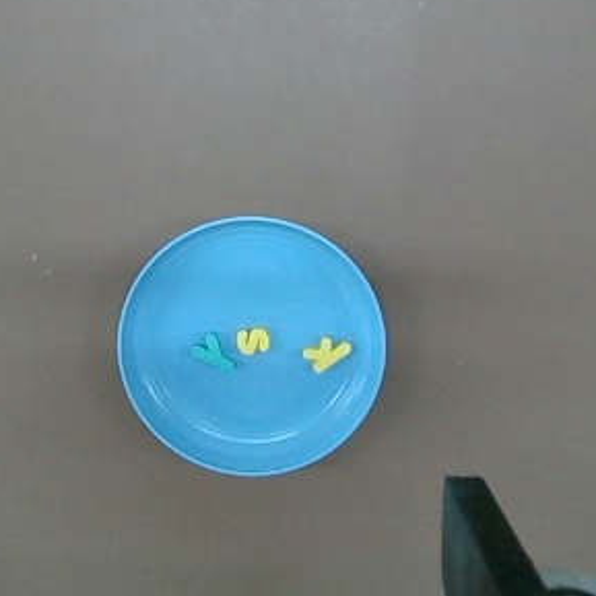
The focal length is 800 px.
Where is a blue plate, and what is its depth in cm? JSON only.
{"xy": [260, 411], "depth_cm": 61.4}
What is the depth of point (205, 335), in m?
0.609
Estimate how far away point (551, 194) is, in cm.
59.5
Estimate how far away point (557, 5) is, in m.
0.579
